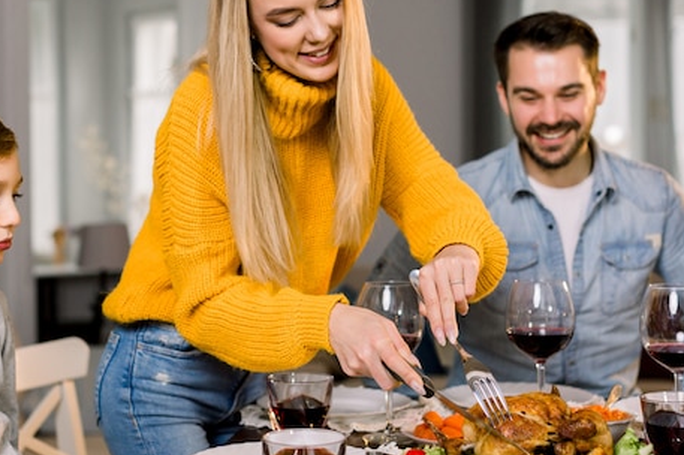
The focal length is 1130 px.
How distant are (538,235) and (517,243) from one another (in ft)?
0.15

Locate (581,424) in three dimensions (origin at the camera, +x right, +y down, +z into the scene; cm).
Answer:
(28, 23, 134)

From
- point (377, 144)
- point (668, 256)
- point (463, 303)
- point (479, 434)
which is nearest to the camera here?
point (479, 434)

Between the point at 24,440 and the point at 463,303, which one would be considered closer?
the point at 463,303

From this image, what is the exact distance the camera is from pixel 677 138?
22.2 feet

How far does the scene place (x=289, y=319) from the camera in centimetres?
152

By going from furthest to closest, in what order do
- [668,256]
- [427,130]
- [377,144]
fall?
1. [427,130]
2. [668,256]
3. [377,144]

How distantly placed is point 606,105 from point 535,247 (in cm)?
461

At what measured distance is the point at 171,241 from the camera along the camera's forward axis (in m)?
1.71

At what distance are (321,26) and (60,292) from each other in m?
6.37

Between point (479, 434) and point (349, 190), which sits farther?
point (349, 190)

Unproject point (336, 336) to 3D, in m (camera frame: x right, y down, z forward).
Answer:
(-0.01, 0.14, 1.45)

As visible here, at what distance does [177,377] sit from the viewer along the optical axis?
1786mm

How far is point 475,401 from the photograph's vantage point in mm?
1709

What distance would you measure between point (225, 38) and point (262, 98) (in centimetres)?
11

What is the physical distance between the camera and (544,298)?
1.67 m

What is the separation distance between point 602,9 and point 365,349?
589 cm

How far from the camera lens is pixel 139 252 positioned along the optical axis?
1869 mm

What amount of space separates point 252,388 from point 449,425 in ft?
1.81

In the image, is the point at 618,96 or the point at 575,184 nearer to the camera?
the point at 575,184

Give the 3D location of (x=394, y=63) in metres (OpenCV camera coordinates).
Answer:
(0.31, -0.98, 6.73)

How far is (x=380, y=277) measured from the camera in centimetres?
240

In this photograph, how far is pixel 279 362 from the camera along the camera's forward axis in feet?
5.05
